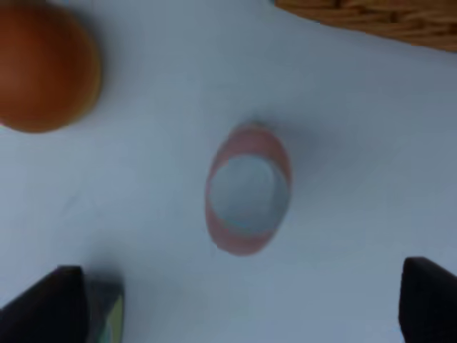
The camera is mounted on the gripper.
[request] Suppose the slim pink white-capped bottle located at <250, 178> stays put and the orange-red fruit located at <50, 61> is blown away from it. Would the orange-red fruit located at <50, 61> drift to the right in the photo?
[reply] no
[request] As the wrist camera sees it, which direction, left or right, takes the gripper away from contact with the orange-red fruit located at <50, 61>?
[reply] right
